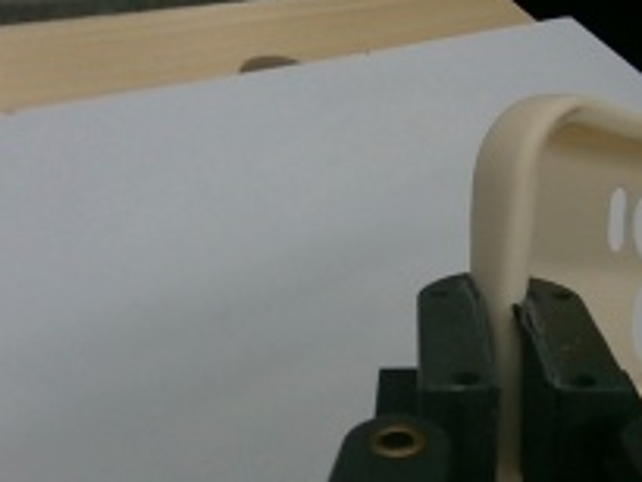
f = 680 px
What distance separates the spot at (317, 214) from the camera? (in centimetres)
about 32.7 cm

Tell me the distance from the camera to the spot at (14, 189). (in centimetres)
about 30.8 cm

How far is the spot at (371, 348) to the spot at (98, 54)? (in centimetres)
about 24.6 cm

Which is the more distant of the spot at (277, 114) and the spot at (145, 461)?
the spot at (277, 114)

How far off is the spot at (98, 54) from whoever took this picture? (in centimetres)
about 41.4 cm

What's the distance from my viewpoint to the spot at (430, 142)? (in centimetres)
about 37.9 cm

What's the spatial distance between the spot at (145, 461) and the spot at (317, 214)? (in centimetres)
about 13.9 cm

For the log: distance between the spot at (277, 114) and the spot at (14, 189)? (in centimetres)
about 13.0 cm

